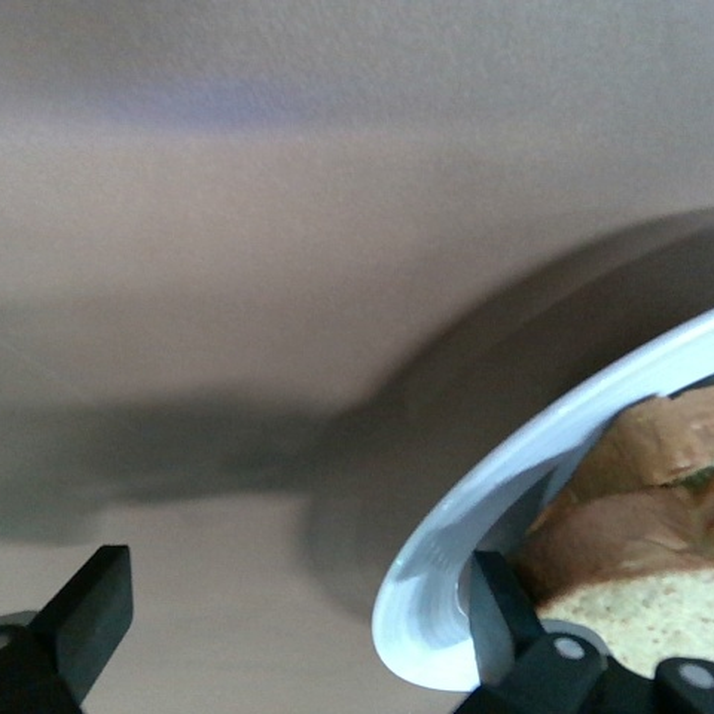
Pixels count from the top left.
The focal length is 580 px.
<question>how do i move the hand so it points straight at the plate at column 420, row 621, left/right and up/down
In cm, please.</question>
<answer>right: 3.7 cm, down: 2.5 cm</answer>
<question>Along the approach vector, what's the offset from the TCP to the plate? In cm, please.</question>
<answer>2.3 cm</answer>
